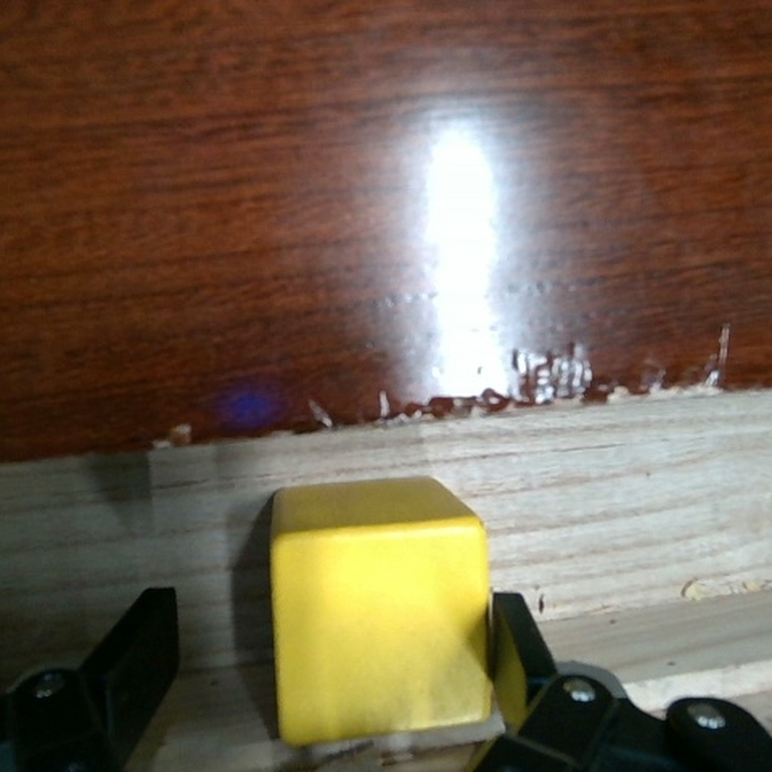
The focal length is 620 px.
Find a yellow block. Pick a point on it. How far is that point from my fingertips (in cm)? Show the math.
Where the fingertips would meet: at (339, 615), depth ≈ 16.4 cm
Yellow block: at (381, 586), depth ≈ 13.9 cm
Forward = object depth - fingertip depth = 13.9 - 16.4 = -2.5 cm
Right of the fingertips ≈ 1.1 cm
Down from the fingertips ≈ -1.6 cm
Straight-line distance = √(forward² + right² + down²) = √((-2.5)² + 1.1² + (-1.6)²) = 3.2 cm
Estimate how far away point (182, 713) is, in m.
0.162
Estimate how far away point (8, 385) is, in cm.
9.0
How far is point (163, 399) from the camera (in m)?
0.092
